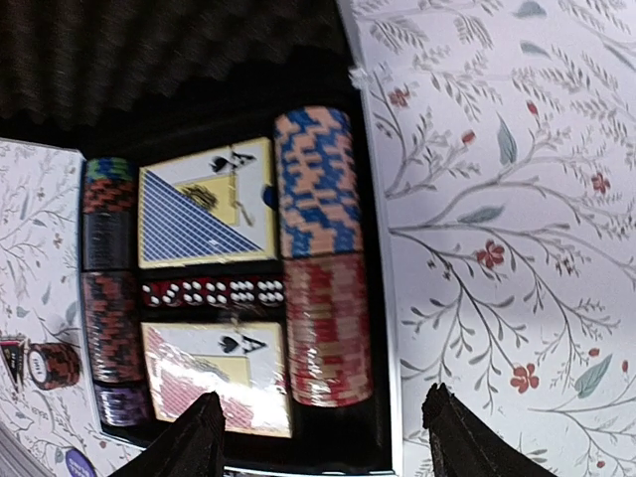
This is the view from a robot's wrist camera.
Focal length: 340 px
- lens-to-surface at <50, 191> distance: 9.9 inches
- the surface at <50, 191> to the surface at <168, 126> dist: 7.4 inches
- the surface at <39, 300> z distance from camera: 9.5 inches
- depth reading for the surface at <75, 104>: 6.1 inches
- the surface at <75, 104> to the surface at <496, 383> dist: 11.6 inches
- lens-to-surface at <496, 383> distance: 6.4 inches
